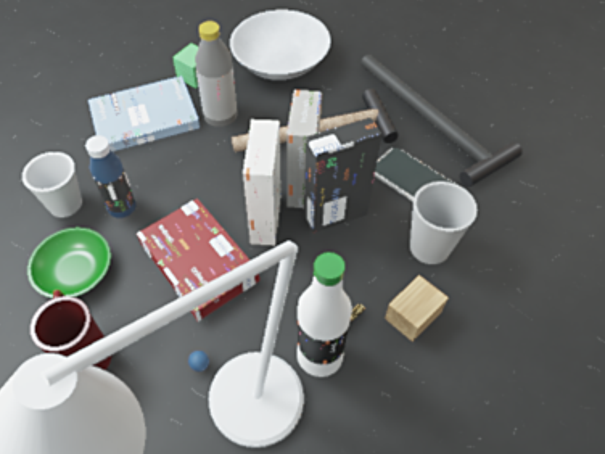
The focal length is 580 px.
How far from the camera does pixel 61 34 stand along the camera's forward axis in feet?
3.827

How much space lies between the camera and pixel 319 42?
3.628 feet

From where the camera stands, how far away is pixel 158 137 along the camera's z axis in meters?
0.998

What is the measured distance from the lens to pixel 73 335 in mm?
769

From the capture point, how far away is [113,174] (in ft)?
2.697

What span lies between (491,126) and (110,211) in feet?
2.164

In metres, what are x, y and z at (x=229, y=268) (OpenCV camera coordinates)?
(-0.105, 0.058, 0.817)

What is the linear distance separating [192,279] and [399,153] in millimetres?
409

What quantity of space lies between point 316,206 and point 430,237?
6.45 inches

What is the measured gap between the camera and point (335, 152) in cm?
75.5

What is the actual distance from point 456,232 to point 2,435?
58.8 cm

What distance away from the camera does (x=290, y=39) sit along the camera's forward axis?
3.741 feet

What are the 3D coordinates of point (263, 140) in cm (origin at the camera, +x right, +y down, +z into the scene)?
(-5.3, -11.6, 77.5)

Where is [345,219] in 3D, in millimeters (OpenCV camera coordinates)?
(65, -12, 897)

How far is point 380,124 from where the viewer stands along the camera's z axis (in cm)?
99.5

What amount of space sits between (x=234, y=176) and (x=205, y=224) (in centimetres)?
12.8

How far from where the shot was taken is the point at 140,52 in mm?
1135
